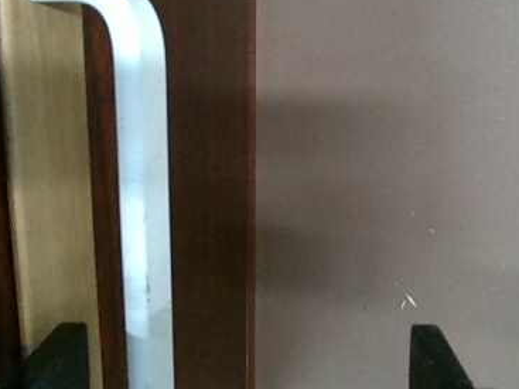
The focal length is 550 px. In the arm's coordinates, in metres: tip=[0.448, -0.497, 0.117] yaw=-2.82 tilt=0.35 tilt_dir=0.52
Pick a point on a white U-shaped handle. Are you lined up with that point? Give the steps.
White U-shaped handle: pixel (129, 13)
Spot straight below the gripper: (347, 228)
Error right in the image ~ -0.016 m
Error up in the image ~ 0.098 m
Image right, in the arm's axes = (cos(yaw), sin(yaw)) = (cos(-2.82), sin(-2.82)) = (-0.949, -0.316)
Image up, in the arm's axes = (-sin(yaw), cos(yaw)) = (0.316, -0.949)
Move = error right * image right + error up * image up = -0.016 * (-0.949, -0.316) + 0.098 * (0.316, -0.949) = (0.046, -0.088) m
Target = tip + move = (0.448, -0.497) + (0.046, -0.088) = (0.494, -0.585) m
Length of the move = sqrt(0.046**2 + (-0.088)**2) = 0.099 m
Lined up (within 0.02 m)? 0.099 >= 0.02, so no
